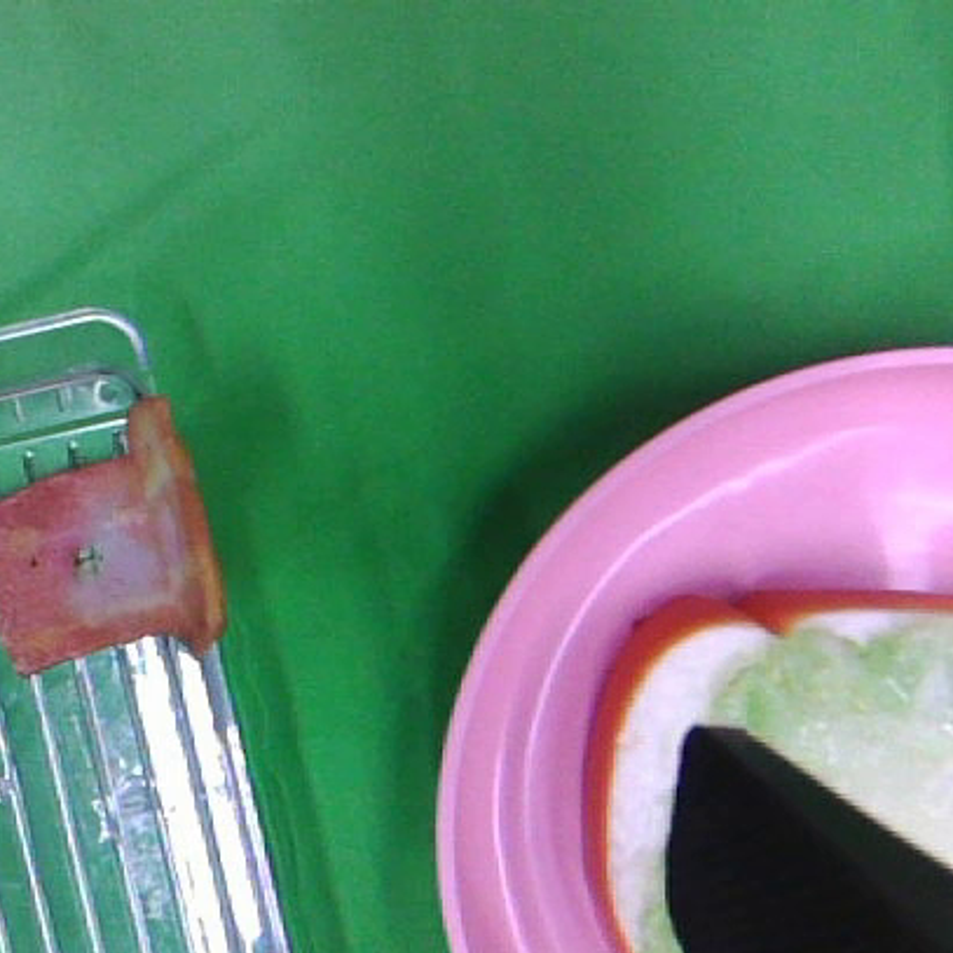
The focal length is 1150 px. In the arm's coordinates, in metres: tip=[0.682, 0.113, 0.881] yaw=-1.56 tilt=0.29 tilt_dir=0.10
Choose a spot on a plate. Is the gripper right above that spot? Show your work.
Plate: at (890, 469)
Where the gripper would land: (315, 600)
Offset right in the image ≈ 0.126 m
Offset up in the image ≈ 0.033 m
Image right, in the arm's axes = (cos(yaw), sin(yaw)) = (cos(-1.56), sin(-1.56)) = (0.011, -1.000)
Image up, in the arm's axes = (-sin(yaw), cos(yaw)) = (1.000, 0.011)
Move = offset right · image right + offset up · image up = 0.126 · (0.011, -1.000) + 0.033 · (1.000, 0.011) = (0.034, -0.126) m
Goal = tip + move = (0.682, 0.113) + (0.034, -0.126) = (0.716, -0.013) m
Length of the move = √(0.034² + (-0.126)²) = 0.131 m
Lined up (within 0.02 m)? 0.131 ≥ 0.02, so no
